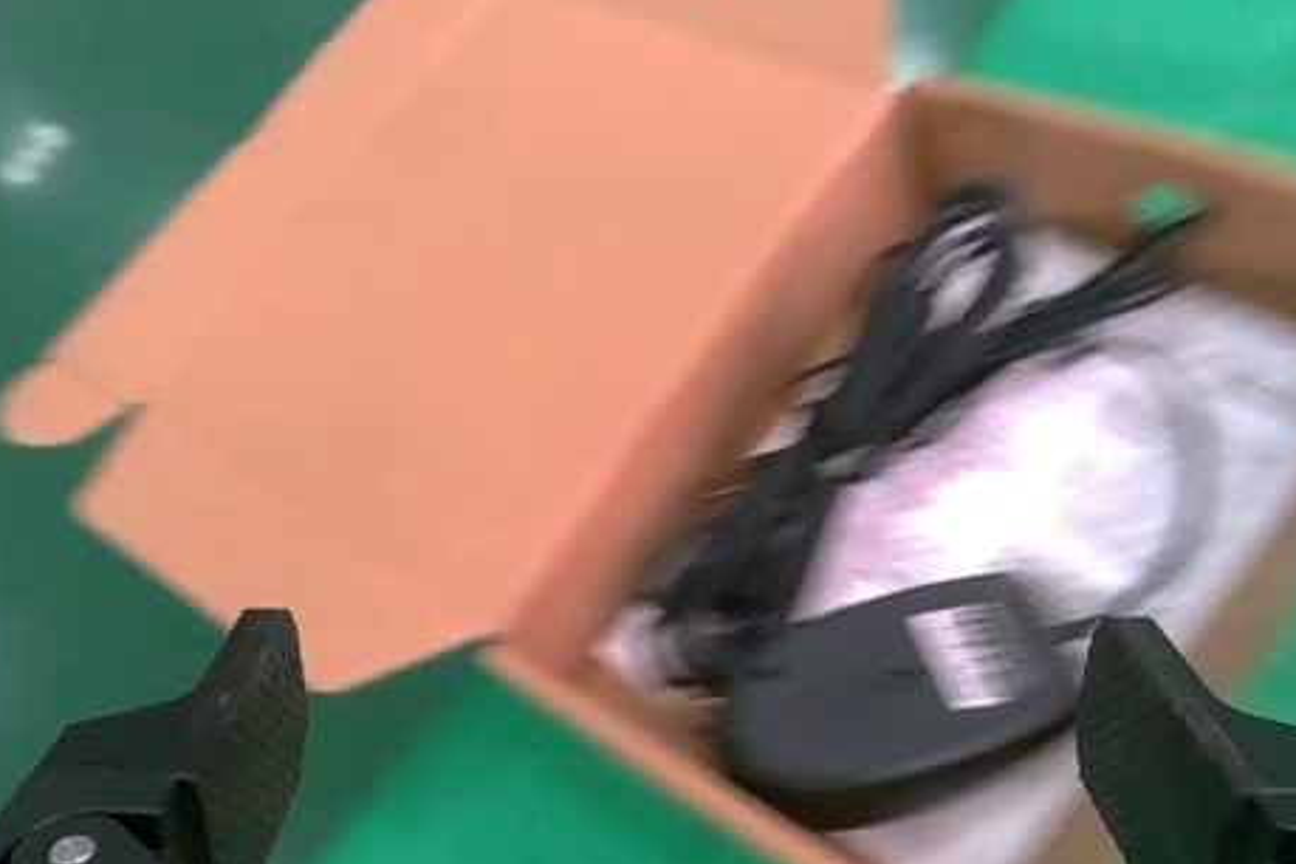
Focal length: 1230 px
What's your best estimate of how long the mouse at (890, 690) is? -> roughly 9.9 cm
How wide does the mouse at (890, 690) measure? -> roughly 5.3 cm
At what distance from the camera does the box at (834, 859) appear? -> roughly 32.5 cm
Depth of the mouse at (890, 690) from the viewer? -> roughly 34.2 cm
